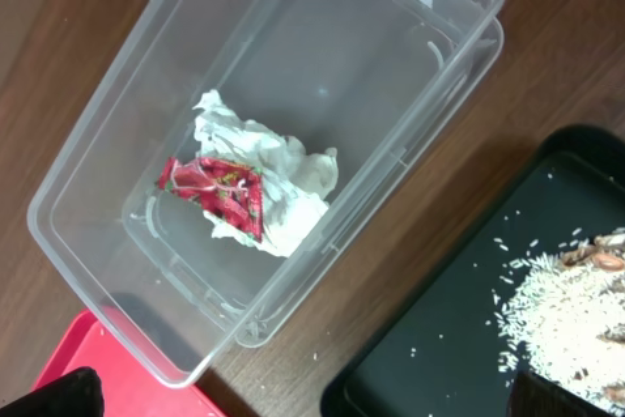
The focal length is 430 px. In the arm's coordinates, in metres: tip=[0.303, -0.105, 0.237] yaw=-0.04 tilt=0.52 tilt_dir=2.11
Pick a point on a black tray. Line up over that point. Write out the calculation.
Black tray: at (394, 387)
Where the gripper would land: (400, 280)
Offset right in the picture ≈ -0.004 m
Offset up in the picture ≈ -0.084 m
Picture right, in the arm's axes = (cos(yaw), sin(yaw)) = (cos(-0.04), sin(-0.04)) = (0.999, -0.040)
Picture up, in the arm's axes = (-sin(yaw), cos(yaw)) = (0.040, 0.999)
Move = offset right × picture right + offset up × picture up = -0.004 × (0.999, -0.040) + (-0.084) × (0.040, 0.999) = (-0.007, -0.084) m
Target = tip + move = (0.303, -0.105) + (-0.007, -0.084) = (0.296, -0.189) m
Distance to move = √((-0.007)² + (-0.084)²) = 0.084 m
Lined up before moving (within 0.02 m)? 0.084 ≥ 0.02, so no
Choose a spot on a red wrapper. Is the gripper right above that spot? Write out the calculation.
Red wrapper: at (220, 183)
Where the gripper would land: (400, 280)
Offset right in the picture ≈ -0.134 m
Offset up in the picture ≈ 0.074 m
Picture right, in the arm's axes = (cos(yaw), sin(yaw)) = (cos(-0.04), sin(-0.04)) = (0.999, -0.040)
Picture up, in the arm's axes = (-sin(yaw), cos(yaw)) = (0.040, 0.999)
Move = offset right × picture right + offset up × picture up = -0.134 × (0.999, -0.040) + 0.074 × (0.040, 0.999) = (-0.131, 0.079) m
Target = tip + move = (0.303, -0.105) + (-0.131, 0.079) = (0.172, -0.026) m
Distance to move = √((-0.131)² + 0.079²) = 0.153 m
Lined up (within 0.02 m)? 0.153 ≥ 0.02, so no
